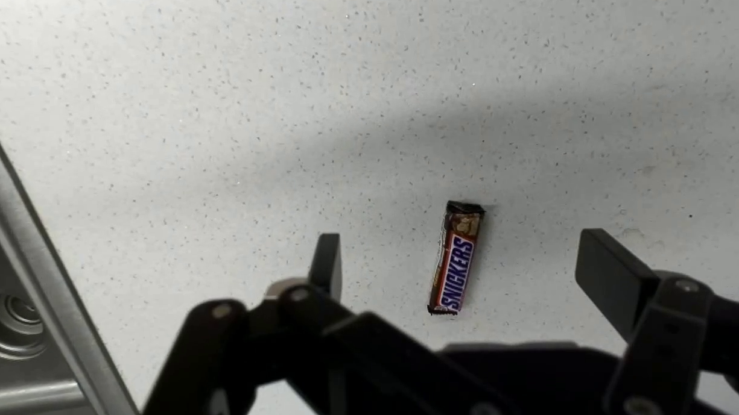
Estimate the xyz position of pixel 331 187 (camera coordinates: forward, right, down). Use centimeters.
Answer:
(38.4, -3.3, -1.7)

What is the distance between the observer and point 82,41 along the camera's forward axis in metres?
0.335

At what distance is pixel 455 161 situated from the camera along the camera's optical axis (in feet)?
1.231

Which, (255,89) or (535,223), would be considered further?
(535,223)

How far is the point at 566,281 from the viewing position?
0.425 metres

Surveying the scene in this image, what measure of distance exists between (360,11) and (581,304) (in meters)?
0.344

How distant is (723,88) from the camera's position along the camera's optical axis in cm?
35.2

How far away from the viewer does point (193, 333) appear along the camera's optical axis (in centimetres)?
9.9

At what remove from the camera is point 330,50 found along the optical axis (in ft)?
1.110

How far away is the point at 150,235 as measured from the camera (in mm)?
401

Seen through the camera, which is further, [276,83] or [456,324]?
[456,324]

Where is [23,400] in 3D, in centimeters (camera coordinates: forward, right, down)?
(61.0, -46.9, 26.2)

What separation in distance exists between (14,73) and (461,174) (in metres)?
0.364

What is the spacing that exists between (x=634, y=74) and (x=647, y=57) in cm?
1.5

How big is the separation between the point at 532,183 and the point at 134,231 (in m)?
0.356

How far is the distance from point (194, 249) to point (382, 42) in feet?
0.813

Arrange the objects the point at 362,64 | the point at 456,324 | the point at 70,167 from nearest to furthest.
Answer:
the point at 362,64 → the point at 70,167 → the point at 456,324

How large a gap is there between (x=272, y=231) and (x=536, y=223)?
240mm

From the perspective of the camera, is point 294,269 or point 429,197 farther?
point 294,269

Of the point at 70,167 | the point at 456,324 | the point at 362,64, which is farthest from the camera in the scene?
the point at 456,324

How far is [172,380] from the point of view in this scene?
8.5 cm

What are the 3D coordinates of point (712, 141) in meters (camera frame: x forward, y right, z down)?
(0.370, 0.292, -0.056)

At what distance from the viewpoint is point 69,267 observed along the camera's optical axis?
41.3cm
